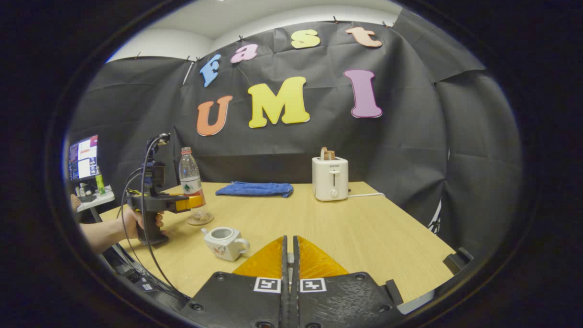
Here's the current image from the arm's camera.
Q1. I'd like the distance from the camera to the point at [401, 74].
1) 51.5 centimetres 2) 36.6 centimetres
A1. 1

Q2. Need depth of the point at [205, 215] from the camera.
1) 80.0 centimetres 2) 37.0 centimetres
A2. 2

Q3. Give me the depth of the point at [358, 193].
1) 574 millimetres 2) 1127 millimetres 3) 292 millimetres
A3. 1

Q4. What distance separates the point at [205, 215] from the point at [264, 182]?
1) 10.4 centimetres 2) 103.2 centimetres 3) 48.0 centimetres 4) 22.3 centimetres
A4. 3

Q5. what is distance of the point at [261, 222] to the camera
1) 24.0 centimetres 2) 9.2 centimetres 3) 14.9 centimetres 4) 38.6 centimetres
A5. 4

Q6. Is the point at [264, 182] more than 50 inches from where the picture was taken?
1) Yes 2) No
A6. 2

